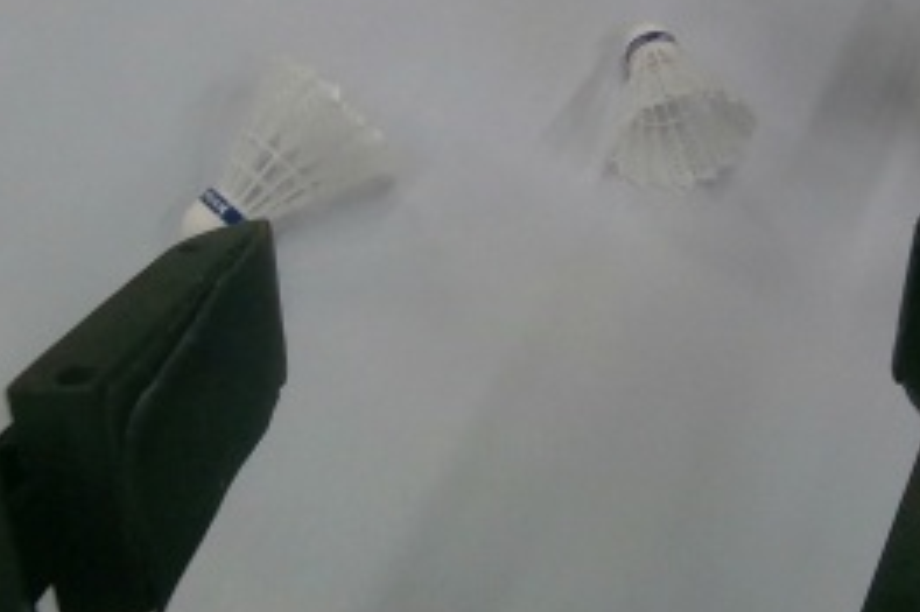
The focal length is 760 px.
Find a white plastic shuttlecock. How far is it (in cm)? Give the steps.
Position in the image: (687, 124)
Opposite edges: (624, 102), (752, 119)
Span in the image = sqrt((752 - 624)^2 + (119 - 102)^2) = 129 px
Physical span ≈ 5.6 cm
Depth = focal length * physical span / span in the image = 760 * 5.6 / 129 = 33.0 cm
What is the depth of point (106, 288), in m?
0.277
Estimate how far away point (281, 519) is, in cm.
26.0
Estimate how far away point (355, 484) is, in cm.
27.0
